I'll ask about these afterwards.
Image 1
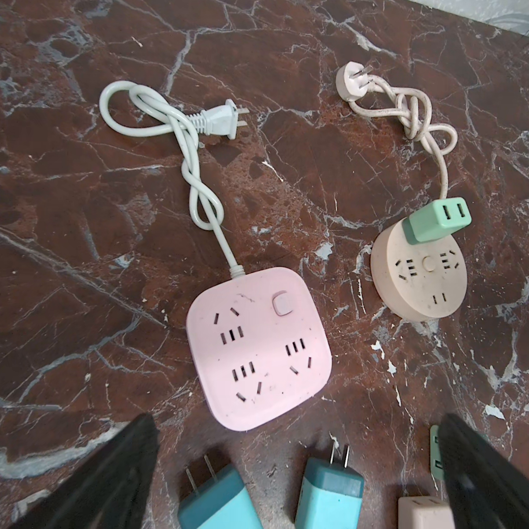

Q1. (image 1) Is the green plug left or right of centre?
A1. right

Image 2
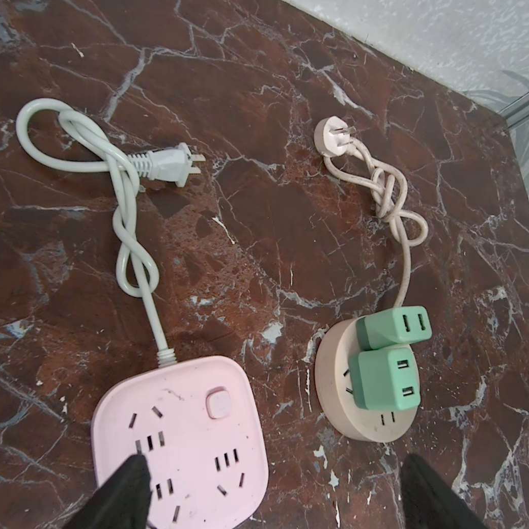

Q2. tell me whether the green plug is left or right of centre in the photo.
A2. right

